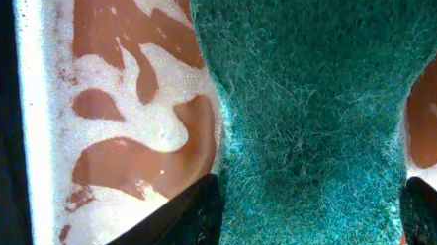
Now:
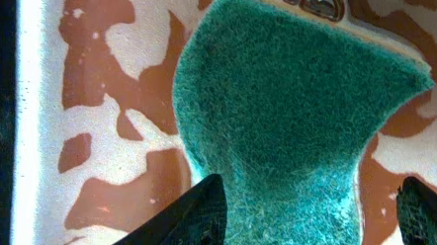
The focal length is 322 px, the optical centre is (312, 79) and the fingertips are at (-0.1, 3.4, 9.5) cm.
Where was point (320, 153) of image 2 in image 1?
[372, 74]
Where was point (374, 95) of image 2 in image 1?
out of view
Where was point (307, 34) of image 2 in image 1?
out of view
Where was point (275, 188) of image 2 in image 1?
[316, 116]
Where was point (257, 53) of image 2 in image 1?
out of view
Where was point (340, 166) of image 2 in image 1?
[392, 92]
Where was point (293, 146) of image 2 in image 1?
[339, 63]
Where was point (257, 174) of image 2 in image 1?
[294, 98]
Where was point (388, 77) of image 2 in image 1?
out of view
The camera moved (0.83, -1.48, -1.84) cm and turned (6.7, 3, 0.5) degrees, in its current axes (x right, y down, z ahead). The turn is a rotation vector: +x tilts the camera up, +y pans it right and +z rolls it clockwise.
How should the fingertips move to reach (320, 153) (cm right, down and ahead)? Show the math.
In image 1: (372, 74)
Lens distortion: small
Without the rotation = (372, 74) rotated by (-6.7, -3, -0.5) degrees = (355, 111)
Parallax in y = 111 − 153 = -42 px
Pixels from centre = 111 − 79 = 32 px
Depth = (focal length × move down − pixels from centre × move ahead) ÷ parallax = (322 × (-1.48) − 32 × (-1.84)) ÷ (-42) = (-476.56 − (-58.88)) ÷ (-42) = -417.68 ÷ (-42) = 9.9 cm
Right of the camera = (x − centre x) × depth ÷ focal length = (320 − 312) × 9.9 ÷ 322 = 0.2 cm
Down from the camera = (y − centre y) × depth ÷ focal length = (153 − 79) × 9.9 ÷ 322 = 2.3 cm
From the fingertips = (right, down, depth) − fingertips = (0.2, 2.3, 9.9) − (-0.1, 3.4, 9.5) = (0.3, -1.1, 0.4) cm
Between the fingers? maybe
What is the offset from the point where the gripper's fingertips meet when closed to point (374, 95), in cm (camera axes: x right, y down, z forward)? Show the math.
In image 1: out of view, so can't triangulate
Depth by eye ≈ 9.5 cm
Right of the camera = (x − centre x) × depth ÷ focal length = (374 − 312) × 9.5 ÷ 322 = 1.8 cm
Down from the camera = (y − centre y) × depth ÷ focal length = (95 − 79) × 9.5 ÷ 322 = 0.5 cm
From the fingertips = (right, down, depth) − fingertips = (1.8, 0.5, 9.5) − (-0.1, 3.4, 9.5) = (1.9, -2.9, 0.0) cm
Between the fingers? no
